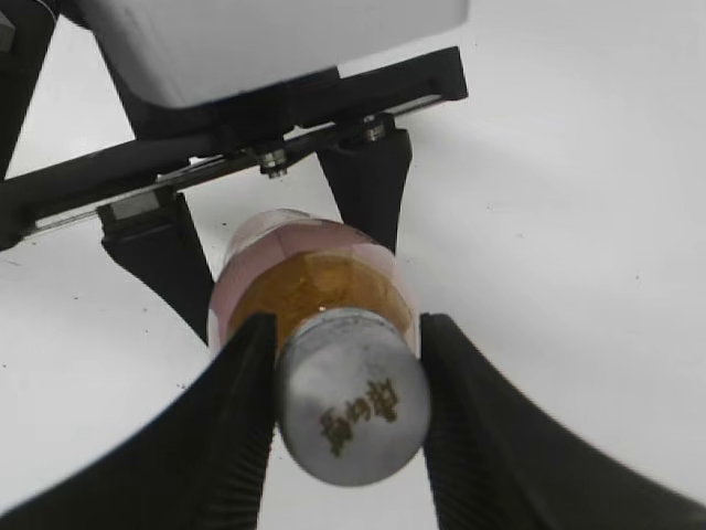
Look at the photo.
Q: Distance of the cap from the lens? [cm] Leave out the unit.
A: 9.7
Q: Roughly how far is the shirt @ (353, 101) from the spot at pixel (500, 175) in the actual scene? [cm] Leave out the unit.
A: shirt not found
